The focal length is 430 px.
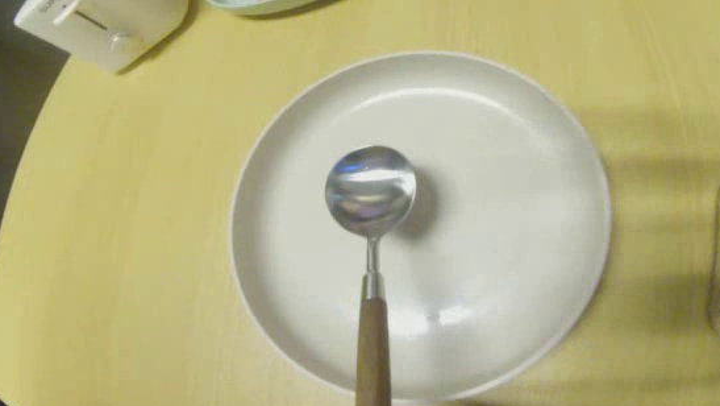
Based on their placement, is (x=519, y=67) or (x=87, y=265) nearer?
(x=519, y=67)

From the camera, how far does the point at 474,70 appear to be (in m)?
0.240

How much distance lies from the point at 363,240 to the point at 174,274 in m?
0.154

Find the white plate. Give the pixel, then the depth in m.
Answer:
(529, 120), 0.229 m

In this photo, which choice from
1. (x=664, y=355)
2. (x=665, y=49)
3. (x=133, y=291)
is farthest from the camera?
(x=133, y=291)

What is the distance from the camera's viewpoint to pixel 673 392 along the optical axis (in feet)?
0.519

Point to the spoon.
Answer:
(371,227)

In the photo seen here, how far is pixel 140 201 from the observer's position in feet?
1.124

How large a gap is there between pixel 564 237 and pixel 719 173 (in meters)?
0.118

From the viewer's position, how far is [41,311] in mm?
367

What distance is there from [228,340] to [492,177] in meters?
0.202

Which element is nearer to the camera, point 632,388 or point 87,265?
point 632,388

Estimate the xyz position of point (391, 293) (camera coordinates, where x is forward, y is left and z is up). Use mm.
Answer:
(230, -17, -56)

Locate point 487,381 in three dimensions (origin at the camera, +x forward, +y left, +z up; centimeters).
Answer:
(17.0, -5.7, -8.9)

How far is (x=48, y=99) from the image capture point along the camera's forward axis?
543 millimetres

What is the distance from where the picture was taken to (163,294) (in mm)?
297

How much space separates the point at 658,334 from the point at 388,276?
0.501ft

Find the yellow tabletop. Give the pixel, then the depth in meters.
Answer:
(148, 317), 0.297 meters

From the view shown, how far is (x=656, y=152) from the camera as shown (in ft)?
0.691

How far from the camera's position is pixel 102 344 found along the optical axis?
1.020 ft
